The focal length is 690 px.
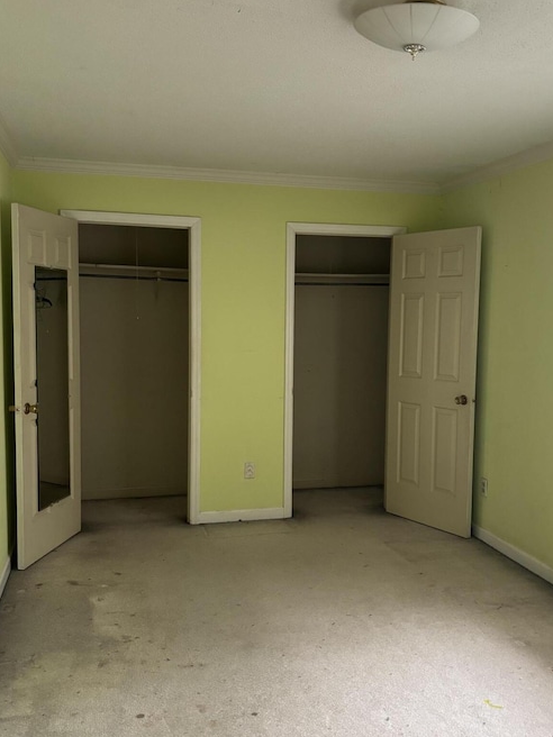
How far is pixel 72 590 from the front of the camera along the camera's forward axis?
3760 mm

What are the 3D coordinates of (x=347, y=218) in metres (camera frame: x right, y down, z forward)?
(0.53, -1.10, 5.08)

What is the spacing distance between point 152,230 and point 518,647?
13.6ft

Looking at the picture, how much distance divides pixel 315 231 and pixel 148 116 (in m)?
1.86

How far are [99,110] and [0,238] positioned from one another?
1.06m

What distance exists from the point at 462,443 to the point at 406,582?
117 cm

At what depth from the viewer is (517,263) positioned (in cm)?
424

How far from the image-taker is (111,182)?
4669 mm

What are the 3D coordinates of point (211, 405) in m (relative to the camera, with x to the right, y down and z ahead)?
(-0.46, 0.26, 4.94)

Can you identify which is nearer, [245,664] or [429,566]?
[245,664]

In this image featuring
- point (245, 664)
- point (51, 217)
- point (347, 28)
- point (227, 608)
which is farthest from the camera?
point (51, 217)

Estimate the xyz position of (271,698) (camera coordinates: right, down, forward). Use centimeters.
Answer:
(-2, 130, 271)

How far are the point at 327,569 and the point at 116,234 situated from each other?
318 cm

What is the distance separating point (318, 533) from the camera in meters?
4.79

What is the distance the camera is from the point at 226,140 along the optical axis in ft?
12.9

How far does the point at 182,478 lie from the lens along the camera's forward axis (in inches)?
231

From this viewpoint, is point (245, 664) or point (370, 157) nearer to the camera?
point (245, 664)

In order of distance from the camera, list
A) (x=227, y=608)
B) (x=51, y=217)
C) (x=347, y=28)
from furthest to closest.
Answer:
1. (x=51, y=217)
2. (x=227, y=608)
3. (x=347, y=28)

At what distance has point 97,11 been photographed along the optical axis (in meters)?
2.27

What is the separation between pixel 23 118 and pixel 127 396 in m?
2.62

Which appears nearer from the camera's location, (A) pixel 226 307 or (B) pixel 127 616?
(B) pixel 127 616

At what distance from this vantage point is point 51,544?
4351mm

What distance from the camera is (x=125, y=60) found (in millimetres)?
2691
